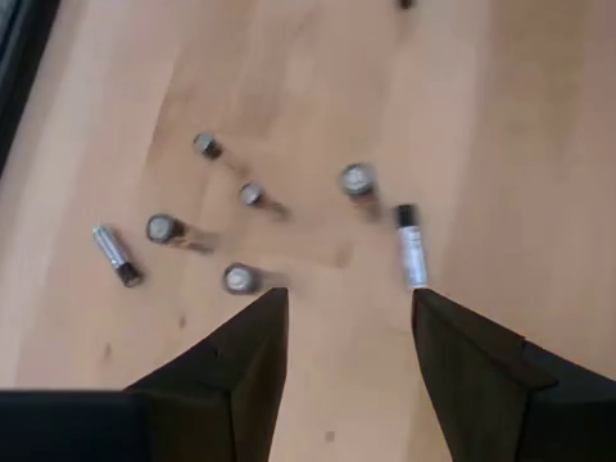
The distance from the fingertips to the silvery battery @ (407, 211) is 11 centimetres.
The sideways correction needed to align the end effector with the small battery @ (130, 275) is 12 centimetres left.
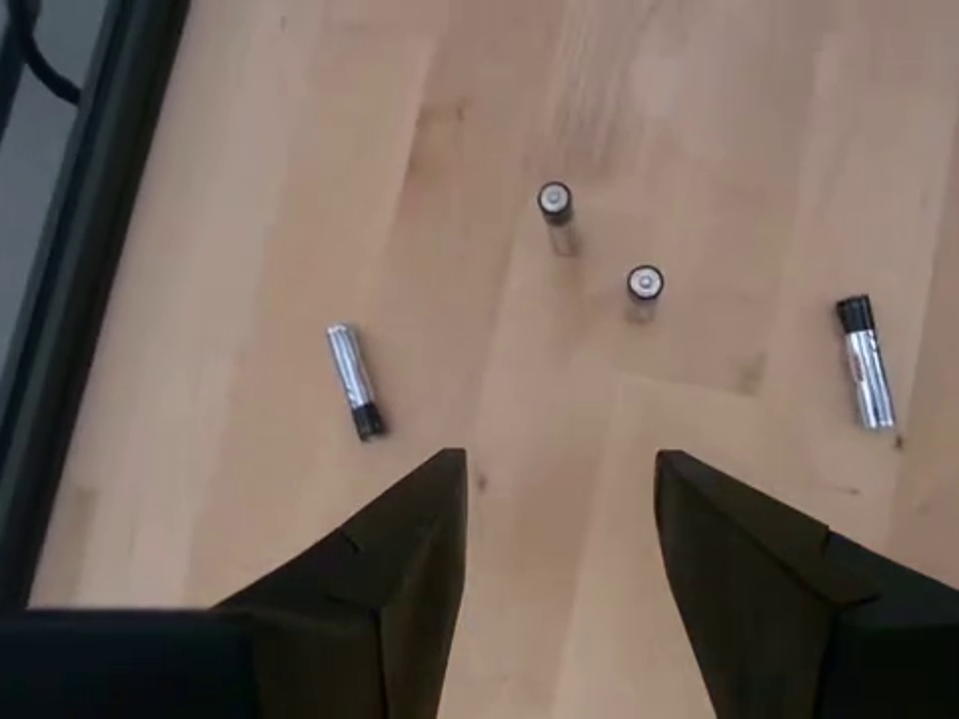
The distance from the fingertips to the small battery @ (342, 340) is 15 centimetres.
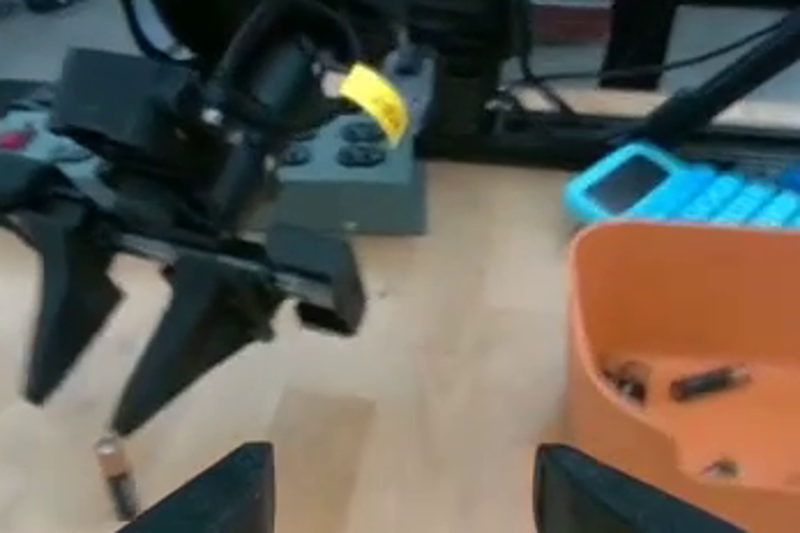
The distance from the fingertips to the small battery @ (111, 453) is 22 centimetres.
